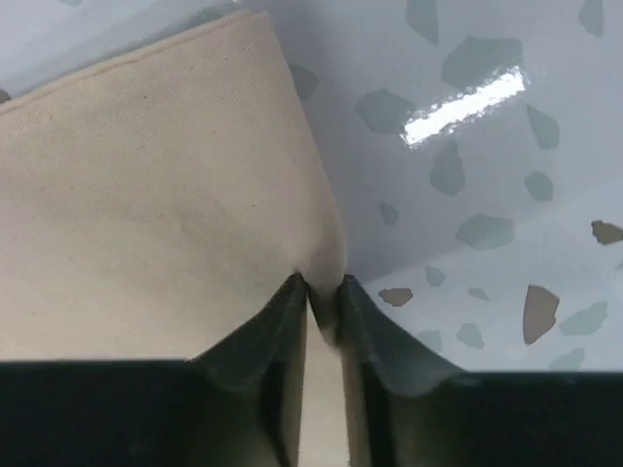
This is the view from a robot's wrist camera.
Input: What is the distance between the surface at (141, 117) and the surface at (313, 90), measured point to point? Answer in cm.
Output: Roughly 4.6 cm.
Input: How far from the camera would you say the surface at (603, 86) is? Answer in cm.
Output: Roughly 11.4 cm.
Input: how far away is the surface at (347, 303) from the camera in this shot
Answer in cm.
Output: Roughly 12.1 cm.
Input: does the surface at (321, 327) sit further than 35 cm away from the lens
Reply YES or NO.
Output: NO.
